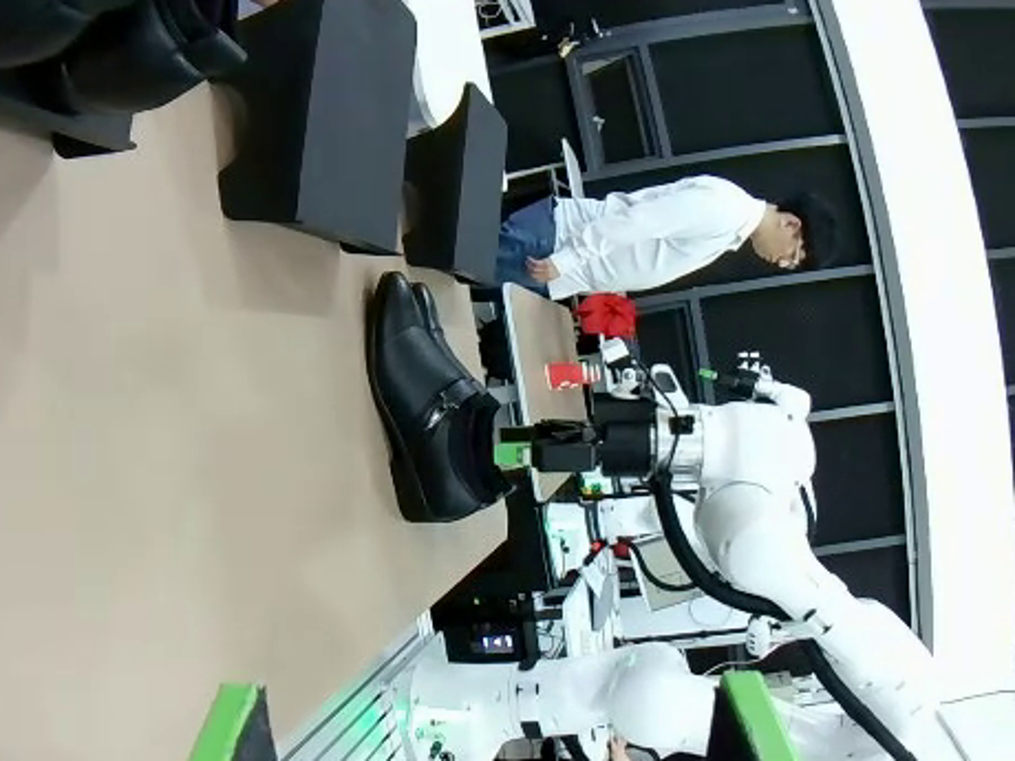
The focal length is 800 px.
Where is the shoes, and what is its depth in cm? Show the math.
Location: (429, 400)
Edge pixels: (405, 273), (463, 518)
Size in the image = √((463 − 405)² + (518 − 273)²) = 252 px
Real size ≈ 26.8 cm
Depth = focal length × real size ÷ size in the image = 800 × 26.8 ÷ 252 = 85.1 cm
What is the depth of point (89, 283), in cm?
40.8
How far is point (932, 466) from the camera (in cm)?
395.7
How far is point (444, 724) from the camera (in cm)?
106.3
